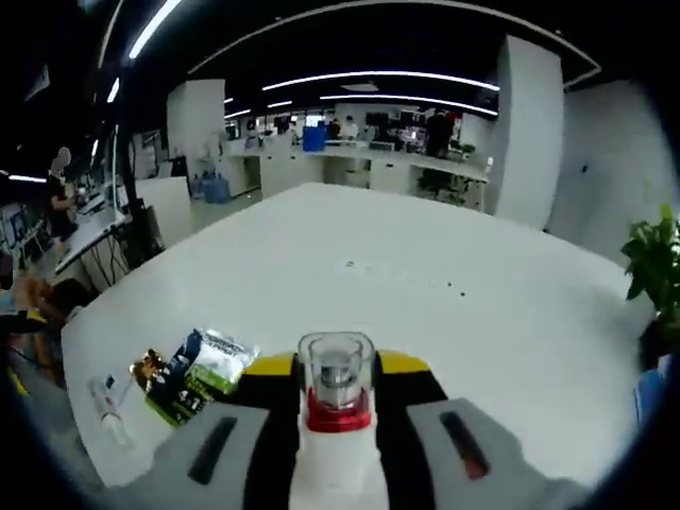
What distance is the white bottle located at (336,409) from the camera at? 9.1 centimetres
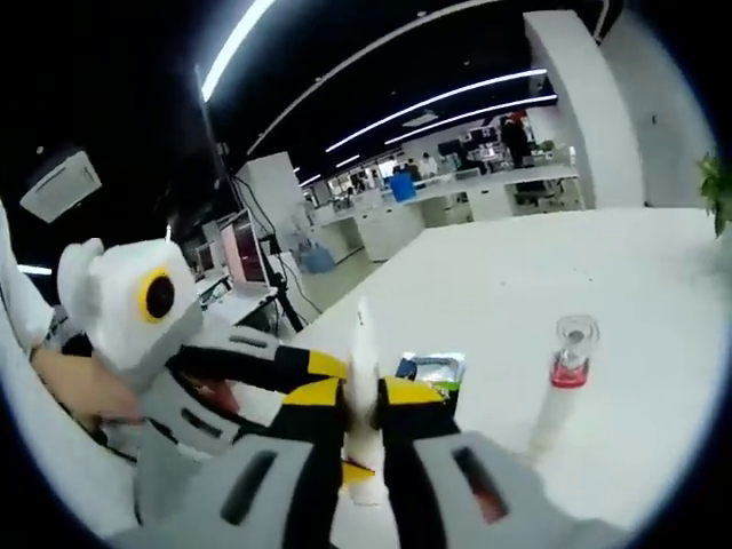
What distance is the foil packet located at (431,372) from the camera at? 35.4 centimetres
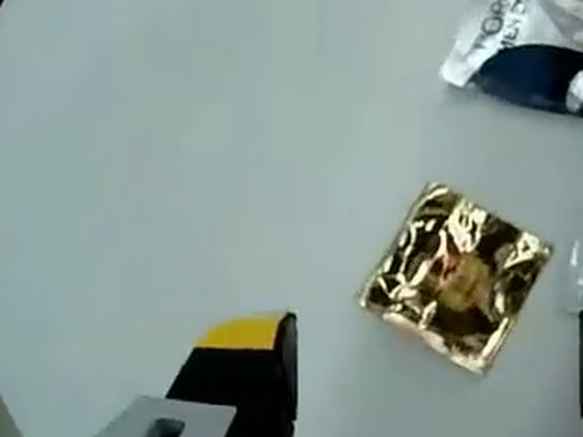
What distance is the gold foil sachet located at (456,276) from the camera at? 15.6 centimetres
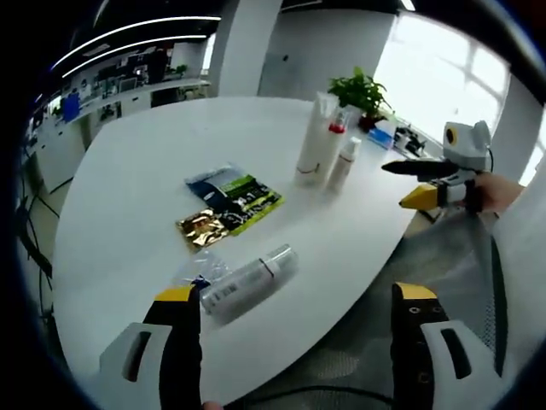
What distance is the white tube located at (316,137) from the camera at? 29.7 centimetres
